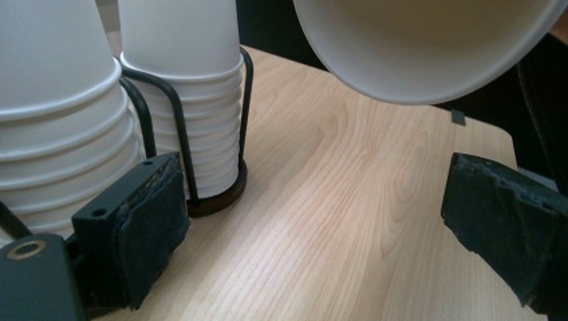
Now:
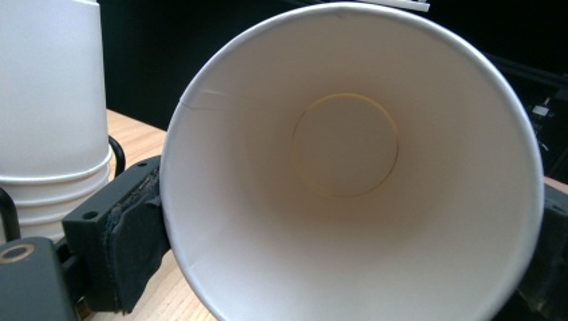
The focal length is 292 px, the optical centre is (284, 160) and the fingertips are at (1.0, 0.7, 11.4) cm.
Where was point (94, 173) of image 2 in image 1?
[229, 76]
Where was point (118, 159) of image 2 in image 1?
[247, 68]
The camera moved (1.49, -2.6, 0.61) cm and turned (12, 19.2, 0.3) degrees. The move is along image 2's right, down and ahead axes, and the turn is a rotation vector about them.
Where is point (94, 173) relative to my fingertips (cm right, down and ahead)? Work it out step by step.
Match in image 1: (229, 76)
Lens distortion: small
With the camera's turn undone = (229, 76) rotated by (-12, -19.2, -0.3) degrees = (120, 134)
Shift in y = 134 - 173 = -39 px
Pixels from centre = 134 - 160 = -26 px
Depth = (focal length * move down - pixels from centre * move ahead) / shift = (292 * (-2.6) - (-26) * 0.61) / (-39) = (-759.2 - (-15.86)) / (-39) = -743.34 / (-39) = 19.1 cm
Right of the camera = (x - centre x) * depth / focal length = (94 - 284) * 19.1 / 292 = -12.4 cm
Down from the camera = (y - centre y) * depth / focal length = (173 - 160) * 19.1 / 292 = 0.9 cm
Offset = (right, down, depth) - fingertips = (-12.4, 0.9, 19.1) - (1.0, 0.7, 11.4) = (-13.4, 0.2, 7.7) cm
If I closed now, would that point be between the fingertips? no
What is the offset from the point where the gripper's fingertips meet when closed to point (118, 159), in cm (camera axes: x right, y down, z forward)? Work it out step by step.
Match in image 1: (247, 68)
Lens distortion: small
With the camera's turn undone = (247, 68) rotated by (-12, -19.2, -0.3) degrees = (143, 127)
Shift in y = 127 - 159 = -32 px
Pixels from centre = 127 - 160 = -33 px
Depth = (focal length * move down - pixels from centre * move ahead) / shift = (292 * (-2.6) - (-33) * 0.61) / (-32) = (-759.2 - (-20.13)) / (-32) = -739.07 / (-32) = 23.1 cm
Right of the camera = (x - centre x) * depth / focal length = (118 - 284) * 23.1 / 292 = -13.1 cm
Down from the camera = (y - centre y) * depth / focal length = (159 - 160) * 23.1 / 292 = -0.1 cm
Offset = (right, down, depth) - fingertips = (-13.1, -0.1, 23.1) - (1.0, 0.7, 11.4) = (-14.1, -0.8, 11.7) cm
If I closed now, would that point be between the fingertips? no
